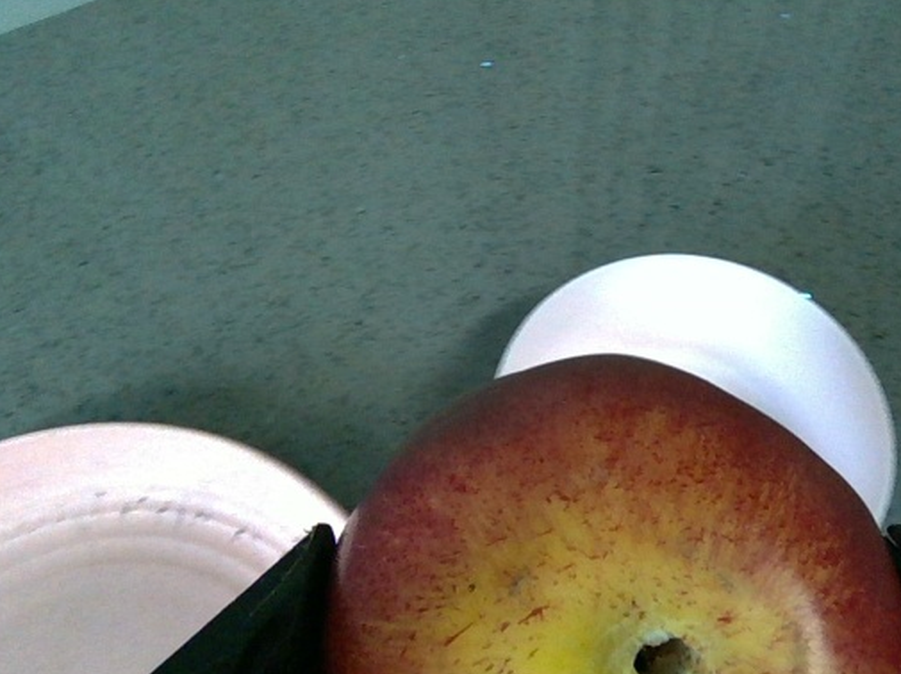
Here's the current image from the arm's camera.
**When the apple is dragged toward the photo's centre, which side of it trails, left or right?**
Right.

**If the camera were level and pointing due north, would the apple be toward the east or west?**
East.

